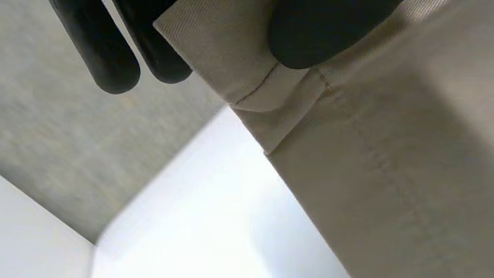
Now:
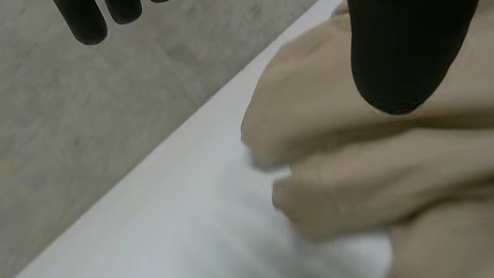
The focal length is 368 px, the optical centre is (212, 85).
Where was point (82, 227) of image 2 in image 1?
[194, 149]
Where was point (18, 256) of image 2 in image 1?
[146, 171]
